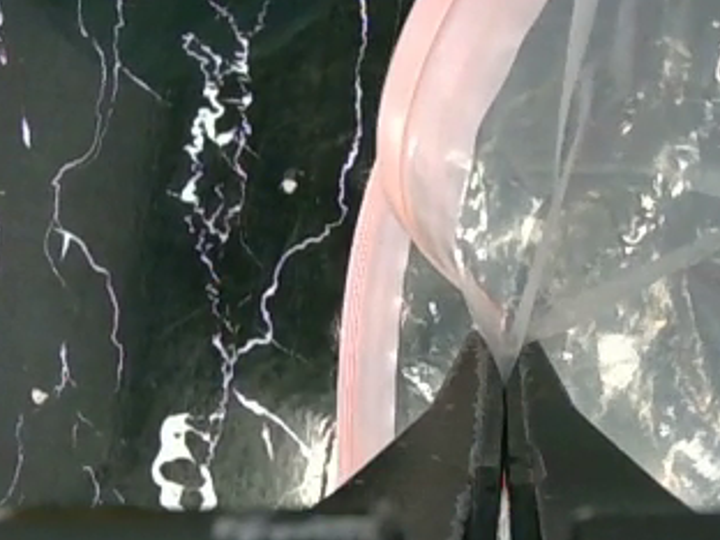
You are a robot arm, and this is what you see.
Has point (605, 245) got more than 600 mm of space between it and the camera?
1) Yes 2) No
2

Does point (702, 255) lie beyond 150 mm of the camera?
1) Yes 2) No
1

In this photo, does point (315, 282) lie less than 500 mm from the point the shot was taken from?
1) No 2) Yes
2

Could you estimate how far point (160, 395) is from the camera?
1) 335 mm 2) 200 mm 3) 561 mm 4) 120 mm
1

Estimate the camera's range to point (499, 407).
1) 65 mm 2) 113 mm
2

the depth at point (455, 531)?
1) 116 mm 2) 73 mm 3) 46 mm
2

